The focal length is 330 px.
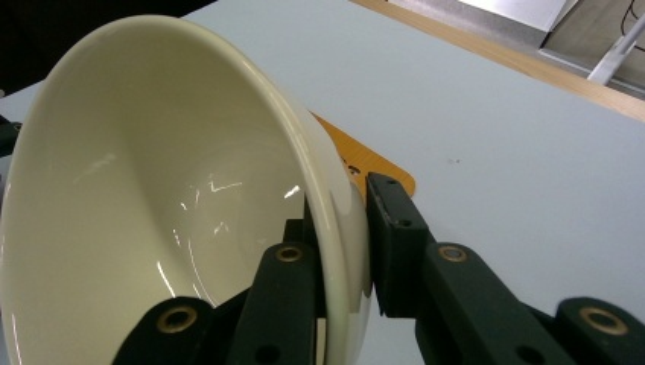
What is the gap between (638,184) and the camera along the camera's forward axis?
24.2cm

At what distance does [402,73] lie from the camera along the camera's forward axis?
320 mm

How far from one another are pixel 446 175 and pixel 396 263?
0.187 meters

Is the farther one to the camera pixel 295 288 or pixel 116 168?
pixel 116 168

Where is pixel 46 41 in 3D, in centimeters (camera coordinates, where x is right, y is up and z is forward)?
(-68.7, 35.0, 81.9)

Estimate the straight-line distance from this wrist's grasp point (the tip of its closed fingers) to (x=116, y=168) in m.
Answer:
0.121

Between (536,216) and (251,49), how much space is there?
29.7cm

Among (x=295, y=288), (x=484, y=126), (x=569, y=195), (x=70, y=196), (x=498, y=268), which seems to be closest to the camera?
(x=295, y=288)

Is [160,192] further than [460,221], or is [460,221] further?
[460,221]

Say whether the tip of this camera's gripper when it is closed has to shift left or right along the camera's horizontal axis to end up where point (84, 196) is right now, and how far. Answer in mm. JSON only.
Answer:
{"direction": "left", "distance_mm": 121}

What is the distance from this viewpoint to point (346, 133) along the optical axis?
0.883 feet

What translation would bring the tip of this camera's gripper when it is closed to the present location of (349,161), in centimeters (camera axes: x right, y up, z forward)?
(1.1, 2.2, 13.4)

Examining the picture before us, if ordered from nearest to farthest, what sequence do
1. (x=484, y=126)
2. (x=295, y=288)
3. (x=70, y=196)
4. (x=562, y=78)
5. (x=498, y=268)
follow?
(x=295, y=288) < (x=70, y=196) < (x=498, y=268) < (x=484, y=126) < (x=562, y=78)

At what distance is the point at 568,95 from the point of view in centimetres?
30.5

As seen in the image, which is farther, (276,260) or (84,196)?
(84,196)

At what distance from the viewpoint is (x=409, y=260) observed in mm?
74

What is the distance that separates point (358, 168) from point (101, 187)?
0.520 ft

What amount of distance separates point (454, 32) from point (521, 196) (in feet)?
0.848

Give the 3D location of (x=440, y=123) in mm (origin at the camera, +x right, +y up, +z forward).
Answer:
(100, 49, 278)

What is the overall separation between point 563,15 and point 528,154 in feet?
5.972

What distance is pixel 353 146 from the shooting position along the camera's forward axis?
25.6 centimetres

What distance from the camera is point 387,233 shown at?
75mm

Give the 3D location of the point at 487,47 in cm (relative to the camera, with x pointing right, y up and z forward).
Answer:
(19.3, 15.7, 38.3)

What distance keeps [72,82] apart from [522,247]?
0.821 feet

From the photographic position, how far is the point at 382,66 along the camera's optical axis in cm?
32.7

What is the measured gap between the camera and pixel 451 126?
0.904 feet

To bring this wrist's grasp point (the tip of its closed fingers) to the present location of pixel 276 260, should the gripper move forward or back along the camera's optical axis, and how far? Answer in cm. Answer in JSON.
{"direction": "back", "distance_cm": 4.3}
